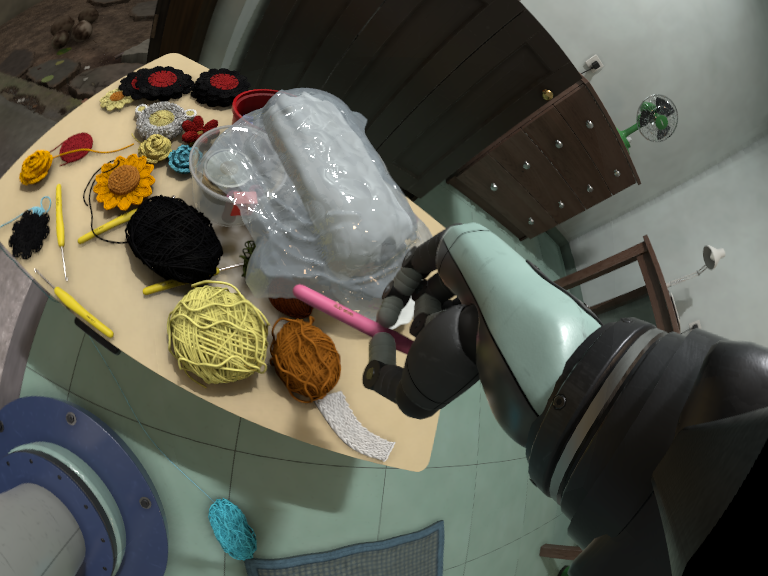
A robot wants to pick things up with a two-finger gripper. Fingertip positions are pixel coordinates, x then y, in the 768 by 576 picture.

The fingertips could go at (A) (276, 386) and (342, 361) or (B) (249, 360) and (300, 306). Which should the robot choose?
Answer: A

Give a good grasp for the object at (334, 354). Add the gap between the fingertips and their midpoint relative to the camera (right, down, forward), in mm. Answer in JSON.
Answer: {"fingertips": [[268, 348], [341, 378]], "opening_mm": 90, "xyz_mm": [-85, 83, 306]}

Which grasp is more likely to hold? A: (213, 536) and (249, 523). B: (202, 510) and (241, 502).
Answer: A

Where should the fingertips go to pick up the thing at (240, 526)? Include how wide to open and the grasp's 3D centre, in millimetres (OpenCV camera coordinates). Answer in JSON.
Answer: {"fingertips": [[212, 535], [251, 526]], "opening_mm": 90, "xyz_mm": [-317, 507, 405]}

